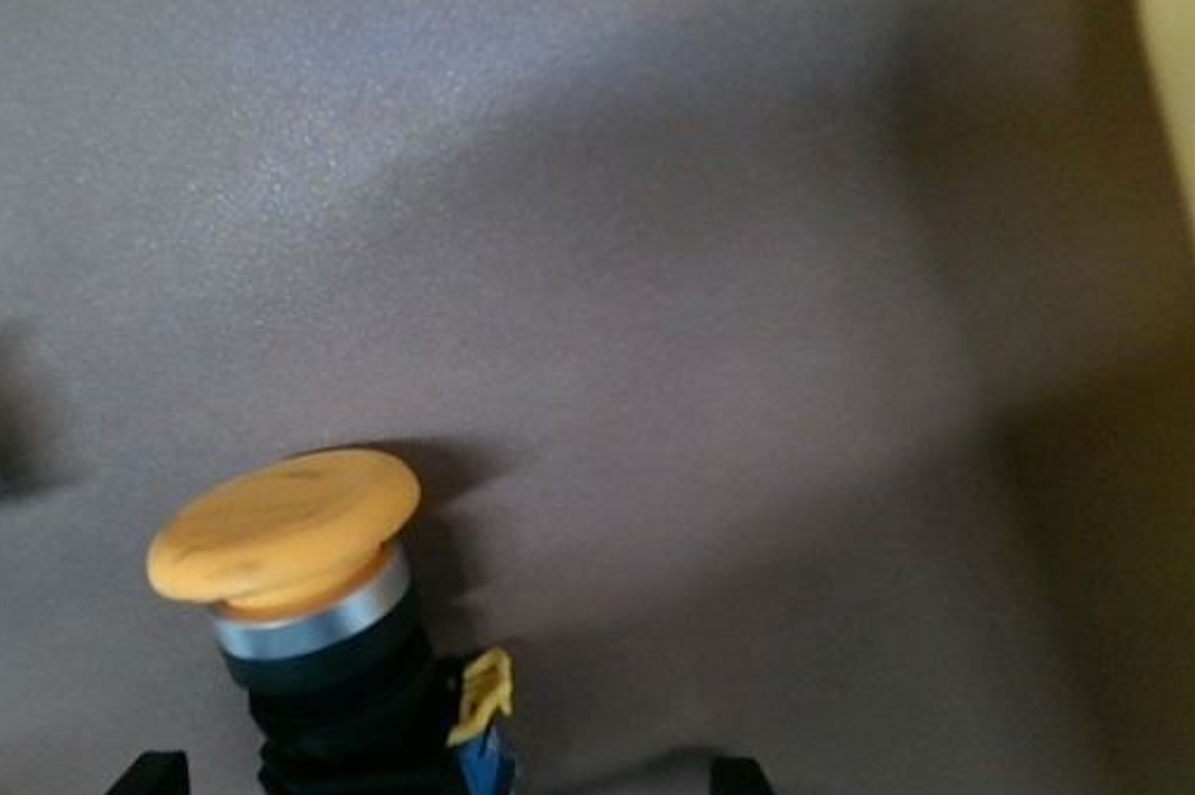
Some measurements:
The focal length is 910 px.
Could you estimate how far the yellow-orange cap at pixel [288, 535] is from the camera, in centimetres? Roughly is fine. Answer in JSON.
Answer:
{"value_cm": 12}
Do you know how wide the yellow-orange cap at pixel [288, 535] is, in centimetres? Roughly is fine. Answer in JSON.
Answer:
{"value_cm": 4}
